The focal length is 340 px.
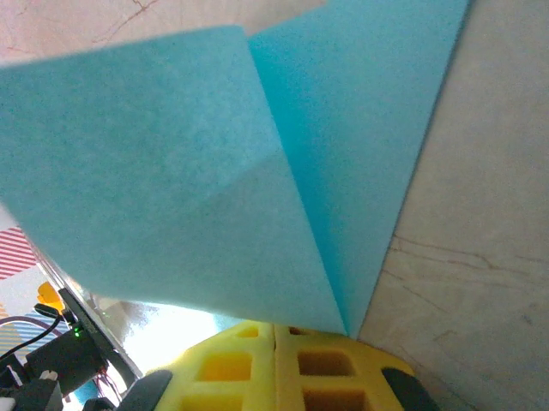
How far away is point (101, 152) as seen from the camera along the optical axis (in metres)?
0.062

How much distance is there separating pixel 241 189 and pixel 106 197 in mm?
26

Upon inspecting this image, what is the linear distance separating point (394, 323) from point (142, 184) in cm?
5.4

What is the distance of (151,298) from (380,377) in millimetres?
49

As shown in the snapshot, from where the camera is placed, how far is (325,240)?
0.218 ft

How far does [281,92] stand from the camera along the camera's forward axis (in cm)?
6.0

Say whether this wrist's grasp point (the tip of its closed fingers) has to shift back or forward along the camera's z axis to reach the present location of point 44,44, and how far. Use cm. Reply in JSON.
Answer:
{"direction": "forward", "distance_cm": 4.6}

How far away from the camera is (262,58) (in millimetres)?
60

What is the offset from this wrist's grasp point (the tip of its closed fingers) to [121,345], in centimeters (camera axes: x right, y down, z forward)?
(-13.7, 9.1, 21.0)

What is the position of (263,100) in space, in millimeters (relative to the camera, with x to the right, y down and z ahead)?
(-1, -19, 60)

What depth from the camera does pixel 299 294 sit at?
7.1 cm

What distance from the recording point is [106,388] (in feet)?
1.318

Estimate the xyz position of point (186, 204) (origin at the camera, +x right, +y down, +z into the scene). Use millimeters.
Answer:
(-16, 0, 64)

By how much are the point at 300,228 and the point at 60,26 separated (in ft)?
0.392

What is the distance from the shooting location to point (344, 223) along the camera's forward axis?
62 millimetres

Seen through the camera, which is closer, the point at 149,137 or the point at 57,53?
the point at 149,137

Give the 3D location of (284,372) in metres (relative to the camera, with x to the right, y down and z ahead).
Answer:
(0.003, 0.031, 0.063)

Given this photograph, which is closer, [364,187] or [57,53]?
[364,187]

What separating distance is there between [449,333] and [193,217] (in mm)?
49

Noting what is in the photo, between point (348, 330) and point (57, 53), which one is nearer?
point (348, 330)

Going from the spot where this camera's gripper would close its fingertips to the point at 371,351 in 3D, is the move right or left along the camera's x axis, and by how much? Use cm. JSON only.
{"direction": "right", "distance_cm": 1.9}

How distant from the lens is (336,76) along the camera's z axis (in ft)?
0.170

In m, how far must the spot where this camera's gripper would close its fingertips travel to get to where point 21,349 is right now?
0.415

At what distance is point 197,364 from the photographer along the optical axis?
0.219 feet

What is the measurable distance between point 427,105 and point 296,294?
44mm
